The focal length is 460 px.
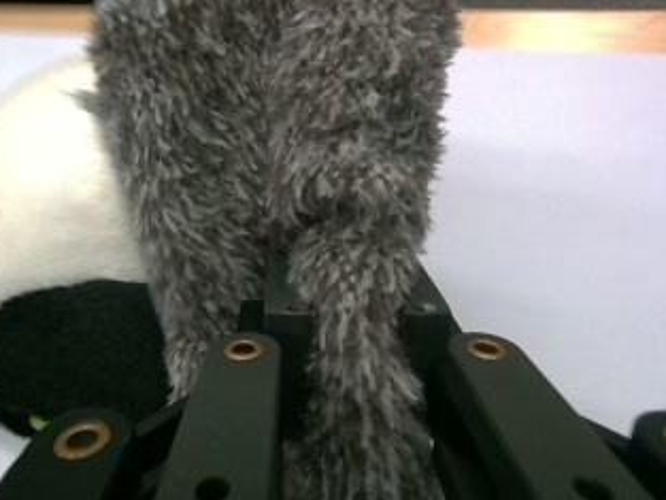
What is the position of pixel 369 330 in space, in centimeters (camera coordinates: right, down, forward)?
(0.6, 1.3, 7.6)

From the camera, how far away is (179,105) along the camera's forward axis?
8.9cm

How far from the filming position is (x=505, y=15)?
0.35m

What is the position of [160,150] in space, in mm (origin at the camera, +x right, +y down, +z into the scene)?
(-34, -20, 89)

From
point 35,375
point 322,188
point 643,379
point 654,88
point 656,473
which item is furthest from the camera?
point 654,88

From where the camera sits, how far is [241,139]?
0.303ft

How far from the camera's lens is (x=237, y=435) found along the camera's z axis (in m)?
0.05

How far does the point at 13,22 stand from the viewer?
46.1cm

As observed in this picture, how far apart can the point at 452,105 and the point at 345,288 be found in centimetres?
24.8

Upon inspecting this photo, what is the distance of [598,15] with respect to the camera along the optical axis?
336 mm

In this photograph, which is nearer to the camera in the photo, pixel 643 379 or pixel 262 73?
pixel 262 73

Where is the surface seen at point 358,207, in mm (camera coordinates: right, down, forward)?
(4, -7, 81)

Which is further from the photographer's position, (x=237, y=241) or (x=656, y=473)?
(x=237, y=241)

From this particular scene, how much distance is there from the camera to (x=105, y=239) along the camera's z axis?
0.13 meters

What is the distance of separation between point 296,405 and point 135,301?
8.1 centimetres

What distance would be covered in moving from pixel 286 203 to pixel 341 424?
0.131 feet

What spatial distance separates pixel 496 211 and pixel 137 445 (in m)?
0.23

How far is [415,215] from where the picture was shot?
84 mm

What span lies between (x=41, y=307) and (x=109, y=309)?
0.03 m

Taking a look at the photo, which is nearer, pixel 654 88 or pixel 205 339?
pixel 205 339

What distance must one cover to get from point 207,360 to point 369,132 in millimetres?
47

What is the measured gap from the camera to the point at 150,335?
0.14 metres

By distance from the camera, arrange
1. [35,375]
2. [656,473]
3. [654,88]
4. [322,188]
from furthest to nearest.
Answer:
[654,88], [35,375], [322,188], [656,473]
